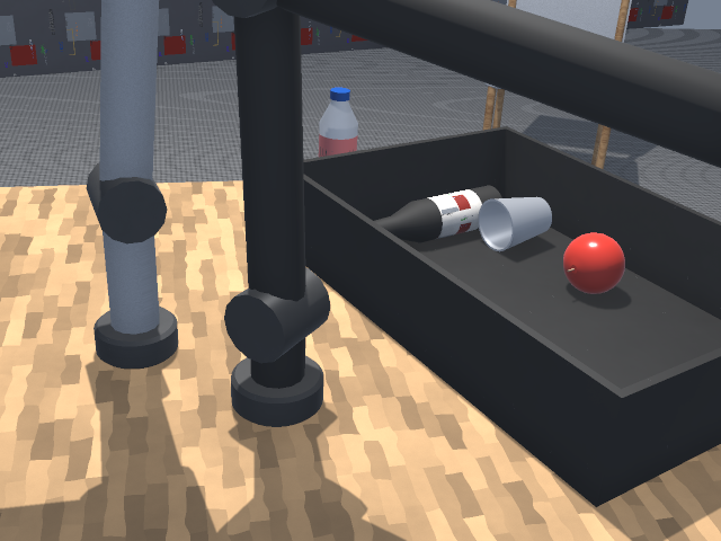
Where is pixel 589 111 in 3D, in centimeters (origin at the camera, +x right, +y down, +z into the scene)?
(15.1, -10.5, 56.4)

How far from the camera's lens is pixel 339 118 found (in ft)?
4.278

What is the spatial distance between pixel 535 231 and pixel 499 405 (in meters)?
0.418

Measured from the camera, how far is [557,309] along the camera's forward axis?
1.080 meters

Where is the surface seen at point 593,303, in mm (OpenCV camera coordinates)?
(298, 43, 1098)

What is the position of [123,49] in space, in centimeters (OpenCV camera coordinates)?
(-21.4, -20.0, 78.8)

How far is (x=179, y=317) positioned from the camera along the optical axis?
1023mm

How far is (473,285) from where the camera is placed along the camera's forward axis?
1125 millimetres

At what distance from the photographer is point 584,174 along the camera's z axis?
4.011 feet

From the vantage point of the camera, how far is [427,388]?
3.018 feet

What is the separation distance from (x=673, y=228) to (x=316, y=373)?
0.534 m

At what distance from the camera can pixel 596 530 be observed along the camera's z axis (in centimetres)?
74.4

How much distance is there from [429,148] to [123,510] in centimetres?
72.3

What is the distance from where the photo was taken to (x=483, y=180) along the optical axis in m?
1.363

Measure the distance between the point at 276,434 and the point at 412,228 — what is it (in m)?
0.442

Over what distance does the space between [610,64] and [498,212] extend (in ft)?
2.295

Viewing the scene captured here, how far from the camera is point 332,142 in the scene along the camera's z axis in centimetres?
131.5

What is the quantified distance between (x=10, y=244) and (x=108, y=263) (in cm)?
34.8
